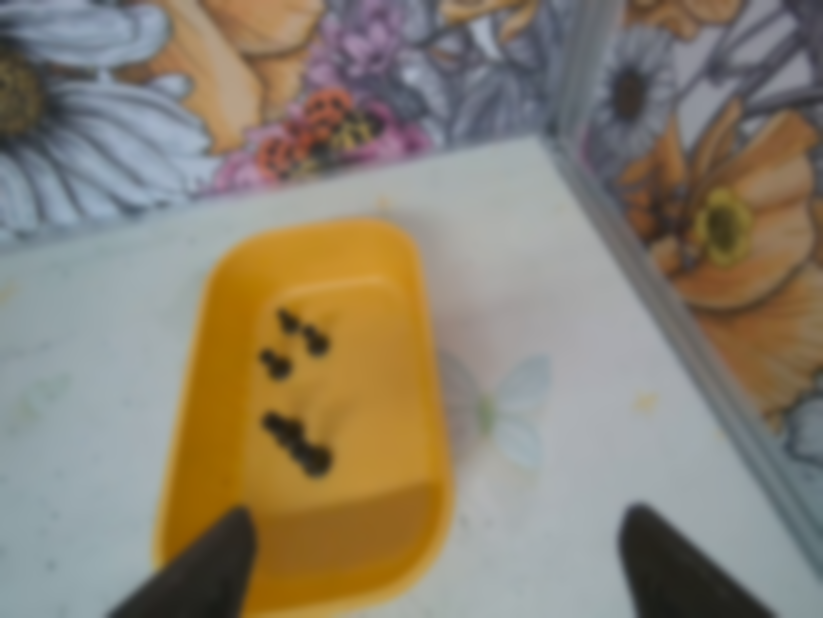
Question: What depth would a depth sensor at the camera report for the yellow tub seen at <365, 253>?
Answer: 13.0 inches, roughly.

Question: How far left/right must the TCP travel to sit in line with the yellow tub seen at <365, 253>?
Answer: 2.4 inches left, more or less.

